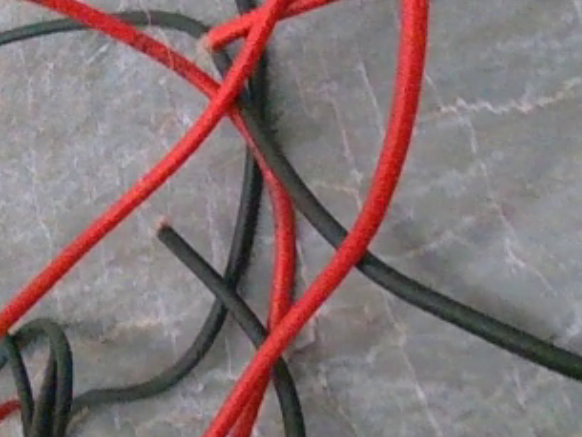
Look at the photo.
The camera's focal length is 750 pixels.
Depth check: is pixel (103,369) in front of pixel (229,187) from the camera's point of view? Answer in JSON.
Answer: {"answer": false}
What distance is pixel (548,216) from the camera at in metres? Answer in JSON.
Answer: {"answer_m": 0.101}
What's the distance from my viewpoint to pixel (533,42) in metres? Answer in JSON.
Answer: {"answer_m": 0.105}
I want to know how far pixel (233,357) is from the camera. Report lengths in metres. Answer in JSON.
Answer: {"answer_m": 0.138}
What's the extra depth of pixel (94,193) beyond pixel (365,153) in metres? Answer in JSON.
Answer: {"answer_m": 0.053}
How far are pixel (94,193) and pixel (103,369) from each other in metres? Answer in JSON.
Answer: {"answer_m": 0.041}
